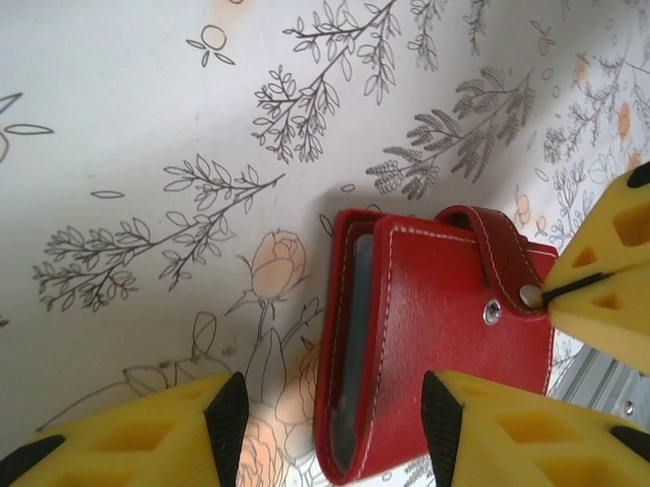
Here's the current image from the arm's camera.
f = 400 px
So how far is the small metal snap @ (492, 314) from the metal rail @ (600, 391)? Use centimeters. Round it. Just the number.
18
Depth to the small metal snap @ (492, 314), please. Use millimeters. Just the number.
128
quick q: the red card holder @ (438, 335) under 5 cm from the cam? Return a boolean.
False
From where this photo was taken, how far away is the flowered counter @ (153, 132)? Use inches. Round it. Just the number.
3
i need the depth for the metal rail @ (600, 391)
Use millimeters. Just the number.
249
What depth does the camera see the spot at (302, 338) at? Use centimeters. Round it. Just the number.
11
